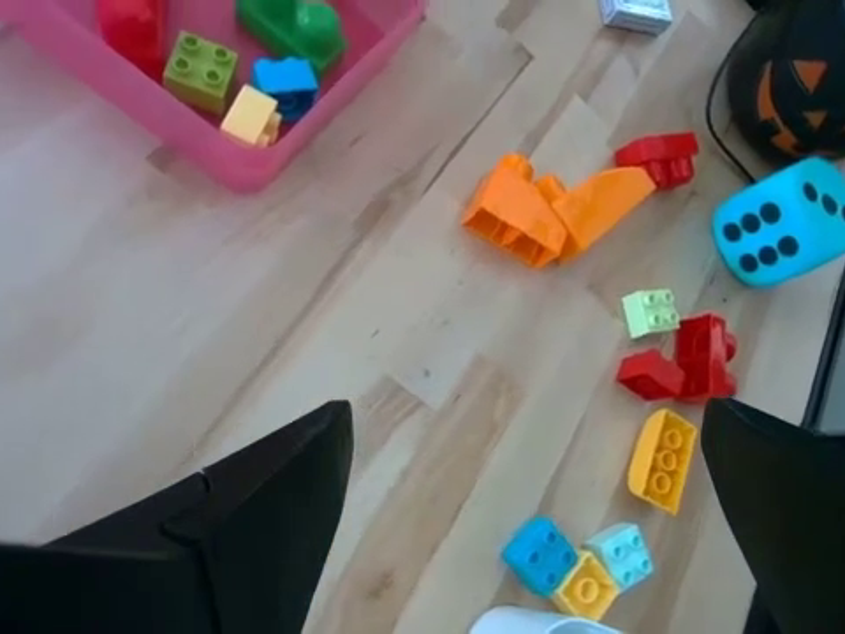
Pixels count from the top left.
In its own frame, the gripper should go toward the green brick at x=203, y=62 by 0.167 m to the left and 0.084 m up.
For the fingertips to be even with the green brick at x=203, y=62, the arm must advance 0.252 m.
